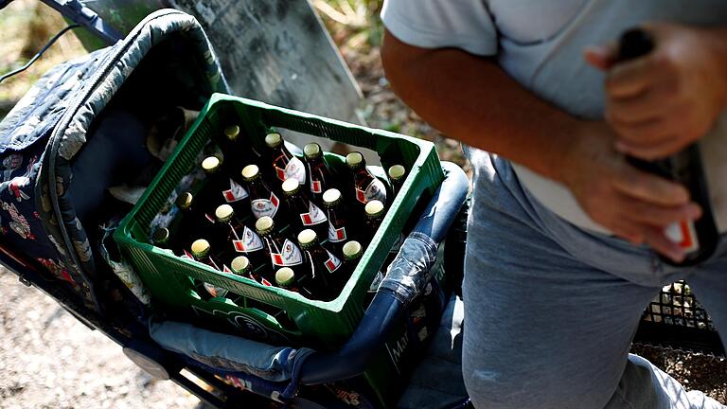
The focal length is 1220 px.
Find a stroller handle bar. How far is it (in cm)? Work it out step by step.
Location: (393, 287)
Opposite edges: (328, 382), (467, 179)
Size in pixels = √((467 - 328)² + (382 - 179)²) = 246 px
Real size ≈ 31.7 cm
Depth = focal length × real size / size in pixels = 1220 × 31.7 / 246 = 157.2 cm
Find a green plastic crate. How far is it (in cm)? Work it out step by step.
Location: (292, 304)
Opposite edges: (136, 270), (443, 176)
Size in pixels = √((443 - 136)² + (270 - 176)²) = 321 px
Real size ≈ 44.2 cm
Depth = focal length × real size / size in pixels = 1220 × 44.2 / 321 = 168.0 cm
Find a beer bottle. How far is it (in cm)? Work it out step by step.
Location: (679, 172)
Opposite edges: (633, 28), (703, 259)
Size in pixels = √((703 - 633)² + (259 - 28)²) = 241 px
Real size ≈ 23.1 cm
Depth = focal length × real size / size in pixels = 1220 × 23.1 / 241 = 116.9 cm
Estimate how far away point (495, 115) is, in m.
1.275
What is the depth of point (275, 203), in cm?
179.2
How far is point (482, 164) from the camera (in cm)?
147.0
